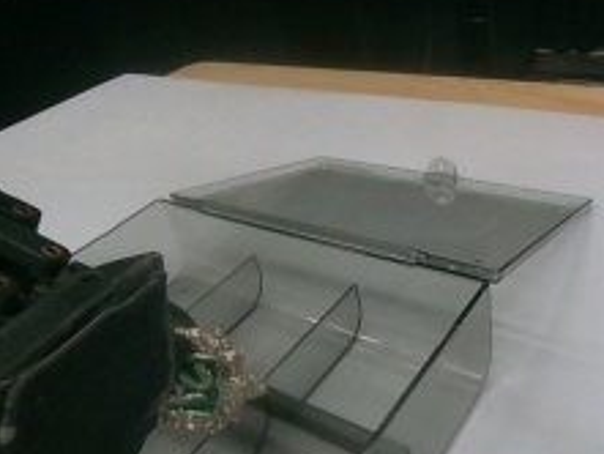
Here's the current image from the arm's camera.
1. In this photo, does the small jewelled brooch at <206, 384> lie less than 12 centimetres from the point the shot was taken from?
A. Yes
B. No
B.
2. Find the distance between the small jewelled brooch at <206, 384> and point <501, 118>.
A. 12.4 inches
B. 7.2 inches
A.
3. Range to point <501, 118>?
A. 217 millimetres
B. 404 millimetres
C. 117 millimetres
B.
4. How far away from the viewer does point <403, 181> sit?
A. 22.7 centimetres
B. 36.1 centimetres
B.
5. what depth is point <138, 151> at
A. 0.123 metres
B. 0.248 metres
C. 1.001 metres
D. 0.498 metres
D.
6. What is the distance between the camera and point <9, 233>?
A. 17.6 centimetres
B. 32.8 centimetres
A.
